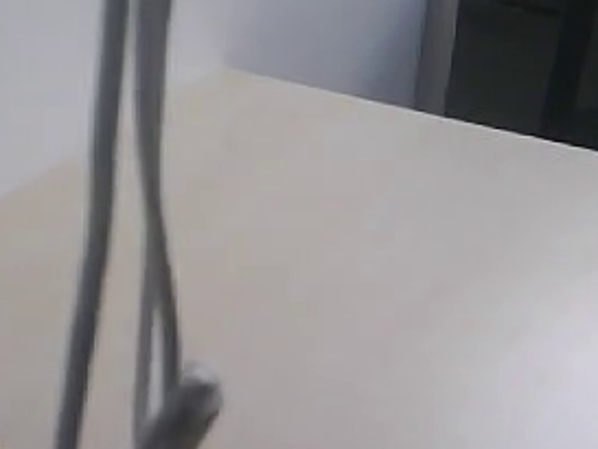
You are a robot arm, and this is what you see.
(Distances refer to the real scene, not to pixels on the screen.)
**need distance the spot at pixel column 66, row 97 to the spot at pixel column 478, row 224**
Around 0.336 meters.

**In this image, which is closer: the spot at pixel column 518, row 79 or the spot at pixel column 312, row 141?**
the spot at pixel column 312, row 141

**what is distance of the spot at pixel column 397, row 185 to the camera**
That's 0.869 meters.

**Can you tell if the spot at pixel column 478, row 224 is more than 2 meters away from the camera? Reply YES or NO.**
NO

